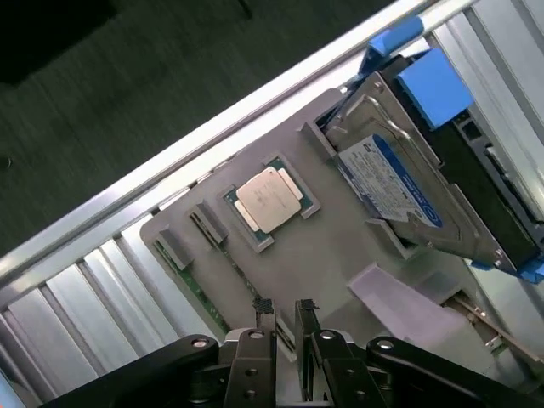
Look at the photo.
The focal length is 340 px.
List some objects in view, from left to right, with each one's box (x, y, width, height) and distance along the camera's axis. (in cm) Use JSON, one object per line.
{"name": "gray plastic tray", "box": [141, 90, 332, 253], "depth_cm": 28.1}
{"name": "silver computer processor", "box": [236, 167, 66, 66], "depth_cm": 26.6}

